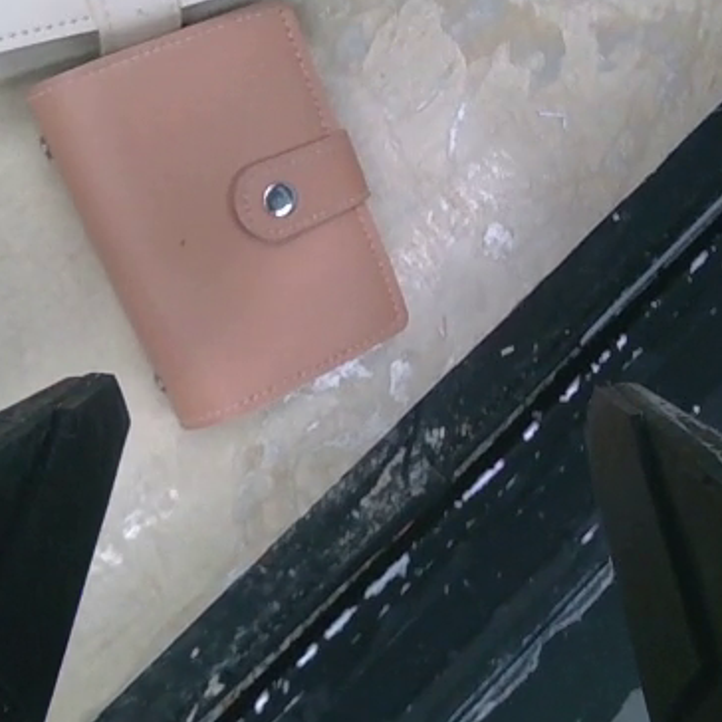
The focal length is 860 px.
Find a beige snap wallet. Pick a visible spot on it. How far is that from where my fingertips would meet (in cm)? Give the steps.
Where the fingertips would meet: pixel (353, 397), depth ≈ 14.8 cm
Beige snap wallet: pixel (207, 161), depth ≈ 23.3 cm
Forward = object depth - fingertip depth = 23.3 - 14.8 = 8.5 cm
Right of the fingertips ≈ -4.4 cm
Down from the fingertips ≈ -5.0 cm
Distance = sqrt(forward^2 + right^2 + down^2) = sqrt(8.5^2 + (-4.4)^2 + (-5.0)^2) = 10.8 cm
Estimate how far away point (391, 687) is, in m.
0.293
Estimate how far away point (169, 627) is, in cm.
26.9
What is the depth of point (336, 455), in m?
0.282
